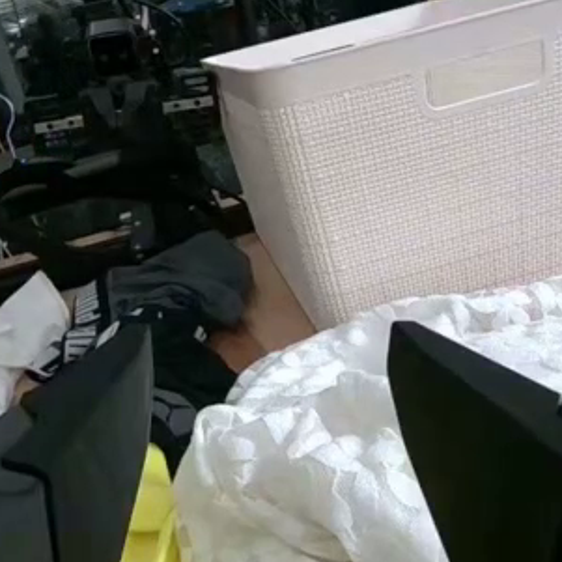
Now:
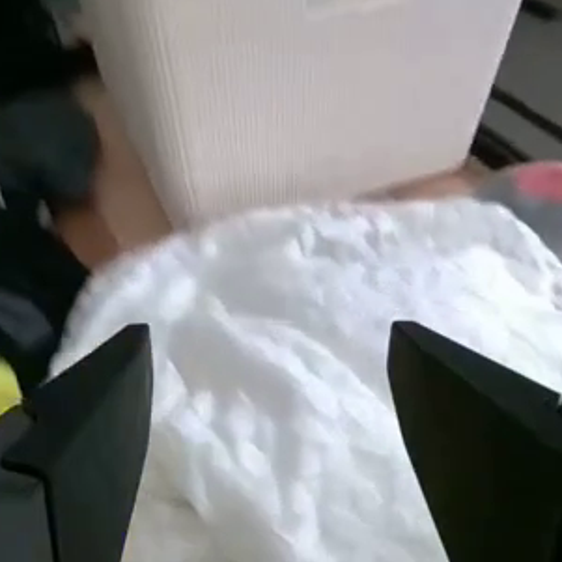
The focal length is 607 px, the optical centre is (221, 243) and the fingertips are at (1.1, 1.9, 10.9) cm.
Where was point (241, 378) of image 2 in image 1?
[388, 416]
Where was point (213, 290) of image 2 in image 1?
[362, 370]
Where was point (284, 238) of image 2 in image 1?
[434, 316]
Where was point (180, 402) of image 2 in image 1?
[324, 442]
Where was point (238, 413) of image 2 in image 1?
[385, 444]
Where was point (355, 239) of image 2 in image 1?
[512, 309]
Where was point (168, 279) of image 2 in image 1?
[315, 362]
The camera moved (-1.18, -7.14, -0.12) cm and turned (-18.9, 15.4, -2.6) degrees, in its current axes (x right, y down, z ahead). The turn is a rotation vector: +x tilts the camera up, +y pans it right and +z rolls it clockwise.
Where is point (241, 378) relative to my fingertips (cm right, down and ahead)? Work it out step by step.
Match in image 1: (388, 416)
Lens distortion: small
Corrected for the turn = (388, 416) rotated by (18.9, -15.4, 2.6) degrees = (214, 211)
Shift in y = 211 - 378 = -167 px
Pixels from centre = 211 - 243 = -32 px
Depth = (focal length × move down - pixels from centre × move ahead) / shift = (607 × (-7.14) - (-32) × (-0.12)) / (-167) = (-4333.98 - 3.84) / (-167) = -4337.82 / (-167) = 26.0 cm
Right of the camera = (x - centre x) × depth / focal length = (241 - 221) × 26.0 / 607 = 0.9 cm
Down from the camera = (y - centre y) × depth / focal length = (378 - 243) × 26.0 / 607 = 5.8 cm
From the fingertips = (right, down, depth) - fingertips = (0.9, 5.8, 26.0) - (1.1, 1.9, 10.9) = (-0.2, 3.9, 15.1) cm
Between the fingers? no
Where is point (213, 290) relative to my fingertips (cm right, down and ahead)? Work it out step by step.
Match in image 1: (362, 370)
Lens distortion: small
Corrected for the turn = (362, 370) rotated by (18.9, -15.4, 2.6) degrees = (193, 168)
Shift in y = 168 - 290 = -122 px
Pixels from centre = 168 - 243 = -75 px
Depth = (focal length × move down - pixels from centre × move ahead) / shift = (607 × (-7.14) - (-75) × (-0.12)) / (-122) = (-4333.98 - 9) / (-122) = -4342.98 / (-122) = 35.6 cm
Right of the camera = (x - centre x) × depth / focal length = (213 - 221) × 35.6 / 607 = -0.5 cm
Down from the camera = (y - centre y) × depth / focal length = (290 - 243) × 35.6 / 607 = 2.8 cm
From the fingertips = (right, down, depth) - fingertips = (-0.5, 2.8, 35.6) - (1.1, 1.9, 10.9) = (-1.6, 0.9, 24.7) cm
Between the fingers? no
